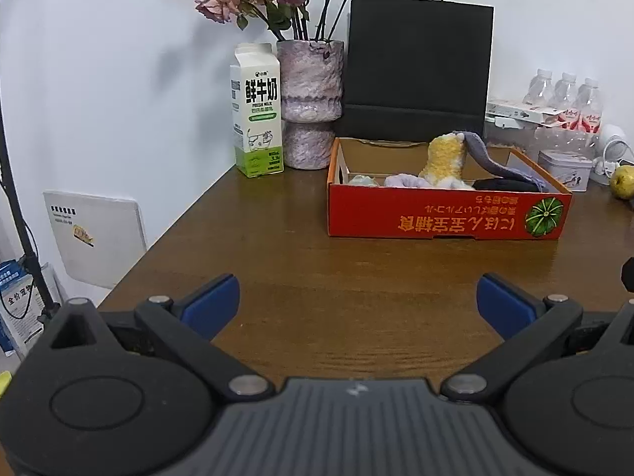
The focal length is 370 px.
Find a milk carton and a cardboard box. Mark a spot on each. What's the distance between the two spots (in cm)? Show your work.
Milk carton: at (256, 75), depth ≈ 58.5 cm
Cardboard box: at (395, 213), depth ≈ 44.3 cm
Offset in the image plane ≈ 30.2 cm
Depth offset = 58.5 - 44.3 = 14.2 cm
Total distance = √(offset in the image plane² + depth offset²) = √(30.2² + 14.2²) = 33.4 cm
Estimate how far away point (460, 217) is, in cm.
44.6
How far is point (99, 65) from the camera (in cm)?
74.0
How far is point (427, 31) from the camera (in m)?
0.59
